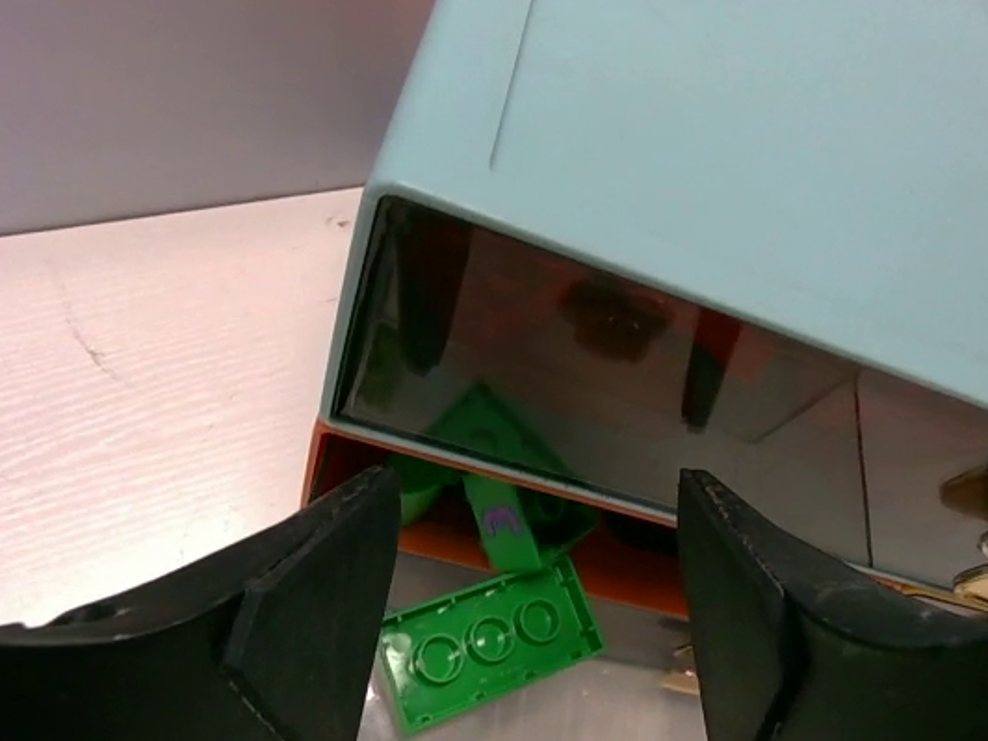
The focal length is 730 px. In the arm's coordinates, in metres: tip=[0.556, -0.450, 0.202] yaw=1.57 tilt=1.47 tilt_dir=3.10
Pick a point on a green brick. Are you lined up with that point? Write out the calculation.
Green brick: pixel (493, 641)
Spot straight below the gripper: (444, 592)
Error right in the image ≈ 0.017 m
Error up in the image ≈ -0.011 m
Image right, in the arm's axes = (cos(yaw), sin(yaw)) = (cos(1.57), sin(1.57)) = (0.001, 1.000)
Image up, in the arm's axes = (-sin(yaw), cos(yaw)) = (-1.000, 0.001)
Move = error right * image right + error up * image up = 0.017 * (0.001, 1.000) + (-0.011) * (-1.000, 0.001) = (0.011, 0.017) m
Target = tip + move = (0.556, -0.450) + (0.011, 0.017) = (0.567, -0.433) m
Length of the move = sqrt(0.011^2 + 0.017^2) = 0.02025 m
Lined up (within 0.02 m)? 0.02025 >= 0.02, so no
